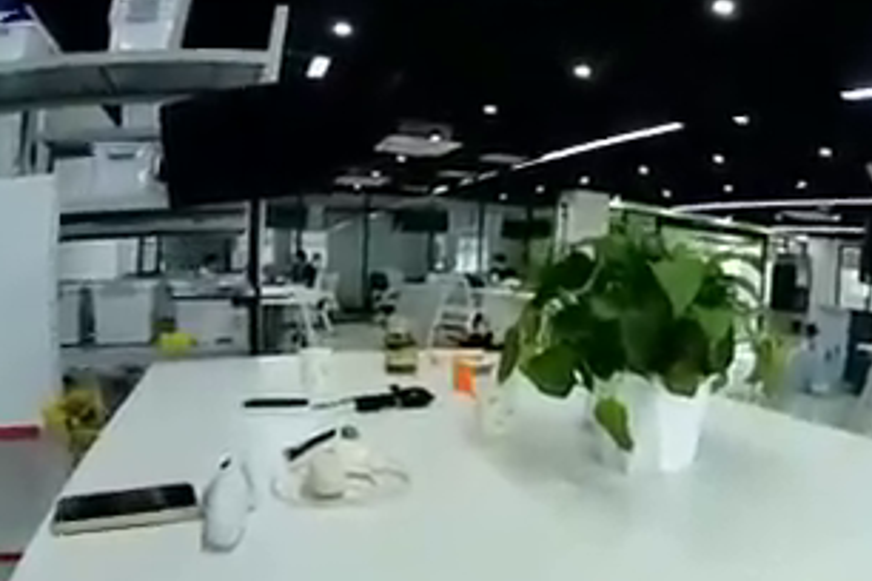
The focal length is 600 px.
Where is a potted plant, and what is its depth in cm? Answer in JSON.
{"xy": [636, 317], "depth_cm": 63.9}
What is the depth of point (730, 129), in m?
4.609
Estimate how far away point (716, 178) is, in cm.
471.3
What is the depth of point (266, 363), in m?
1.474
